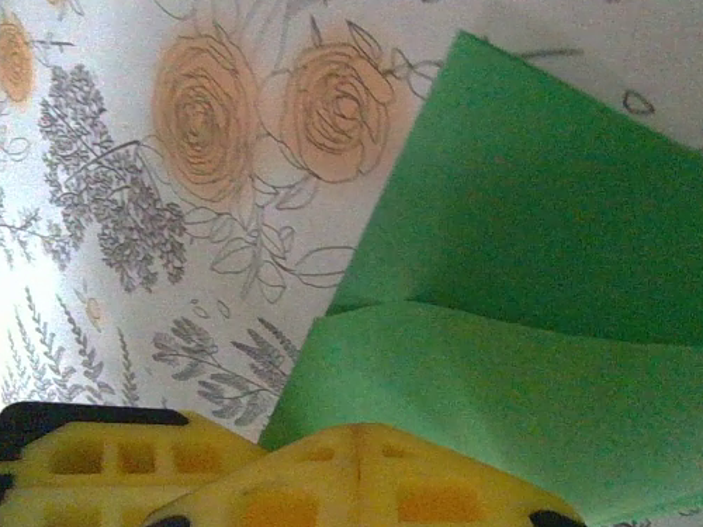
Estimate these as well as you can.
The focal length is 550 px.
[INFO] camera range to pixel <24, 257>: 21.6 centimetres
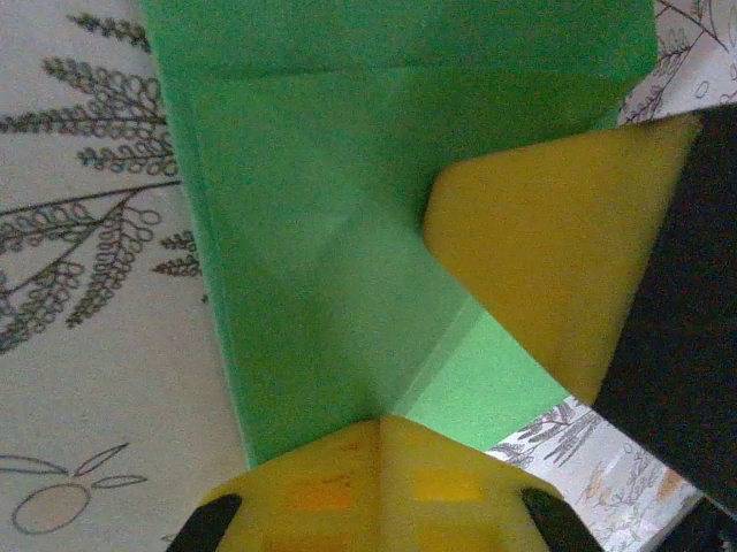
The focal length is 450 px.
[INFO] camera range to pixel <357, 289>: 7.7 centimetres
